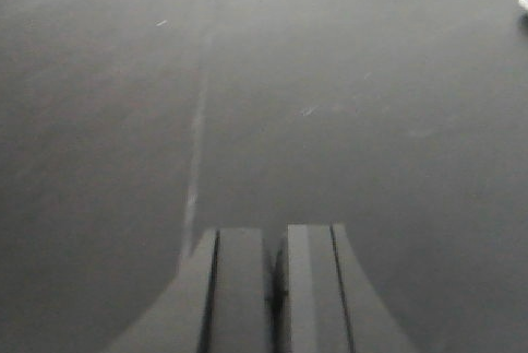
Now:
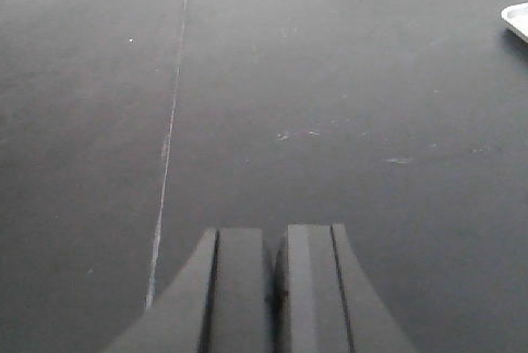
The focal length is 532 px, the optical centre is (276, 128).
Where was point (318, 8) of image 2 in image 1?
out of view
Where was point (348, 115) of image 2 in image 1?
[370, 92]
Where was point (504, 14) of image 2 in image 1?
[522, 0]
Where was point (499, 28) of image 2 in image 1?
[516, 13]
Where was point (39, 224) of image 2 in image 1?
[83, 184]
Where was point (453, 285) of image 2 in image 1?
[466, 241]
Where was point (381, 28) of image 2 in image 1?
[402, 13]
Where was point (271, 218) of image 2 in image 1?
[296, 181]
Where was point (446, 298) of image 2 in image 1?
[459, 252]
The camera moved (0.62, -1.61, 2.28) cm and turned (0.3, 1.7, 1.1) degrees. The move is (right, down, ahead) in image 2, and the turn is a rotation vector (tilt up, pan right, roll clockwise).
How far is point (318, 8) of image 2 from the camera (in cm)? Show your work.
Match in image 1: out of view, so can't triangulate
Depth by eye: about 51.6 cm
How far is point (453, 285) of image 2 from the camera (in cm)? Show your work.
Match in image 1: (466, 241)
Lens distortion: small
Without the rotation = (466, 241) rotated by (-0.3, -1.7, -1.1) degrees = (451, 239)
Shift in y = 239 - 285 = -46 px
Pixels from centre = 239 - 128 = 111 px
Depth = (focal length * move down - pixels from centre * move ahead) / shift = (532 * (-1.61) - 111 * 2.28) / (-46) = (-856.52 - 253.08) / (-46) = -1109.6 / (-46) = 24.1 cm
